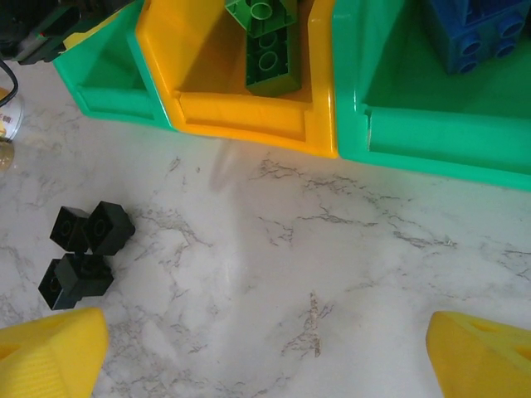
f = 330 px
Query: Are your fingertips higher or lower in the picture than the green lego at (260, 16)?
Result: Lower.
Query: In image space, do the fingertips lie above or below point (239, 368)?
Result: Above.
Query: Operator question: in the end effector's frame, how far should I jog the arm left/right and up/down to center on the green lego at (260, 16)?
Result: Left: 0.5 centimetres / up: 9.2 centimetres.
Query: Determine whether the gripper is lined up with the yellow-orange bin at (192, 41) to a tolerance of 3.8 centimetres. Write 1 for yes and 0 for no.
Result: 0
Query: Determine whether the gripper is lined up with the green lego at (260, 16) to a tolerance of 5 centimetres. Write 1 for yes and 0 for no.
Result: 0
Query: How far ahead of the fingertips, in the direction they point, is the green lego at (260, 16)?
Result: Around 15.5 centimetres.
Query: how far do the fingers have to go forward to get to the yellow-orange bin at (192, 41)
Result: Around 17.2 centimetres.
